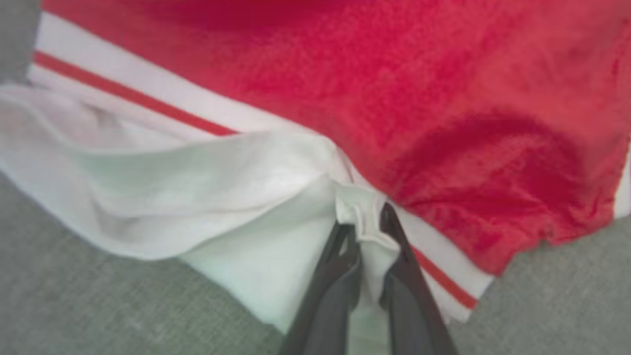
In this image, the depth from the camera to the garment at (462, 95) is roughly 11 cm.
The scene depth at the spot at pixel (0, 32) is 11 cm.
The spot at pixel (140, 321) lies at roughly 10 cm from the camera.
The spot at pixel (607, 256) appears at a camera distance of 10 cm.
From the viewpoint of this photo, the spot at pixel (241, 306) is 10 cm away.
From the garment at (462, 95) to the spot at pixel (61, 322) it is 14 cm.
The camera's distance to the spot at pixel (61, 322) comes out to 10 cm.
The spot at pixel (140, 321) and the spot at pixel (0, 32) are 10 cm apart.
